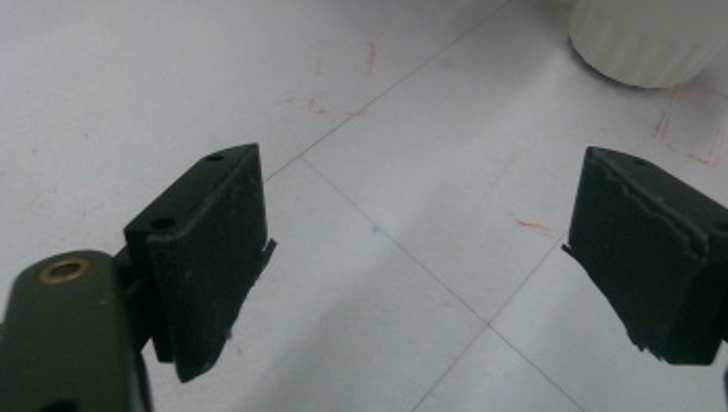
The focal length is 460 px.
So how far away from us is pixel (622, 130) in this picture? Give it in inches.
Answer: Approximately 7.3 in.
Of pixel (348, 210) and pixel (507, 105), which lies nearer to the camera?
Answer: Pixel (348, 210).
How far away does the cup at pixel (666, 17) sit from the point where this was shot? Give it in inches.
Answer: Approximately 6.3 in.
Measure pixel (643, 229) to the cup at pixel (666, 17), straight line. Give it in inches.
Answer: Approximately 4.8 in.
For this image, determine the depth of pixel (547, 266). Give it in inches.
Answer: Approximately 6.1 in.
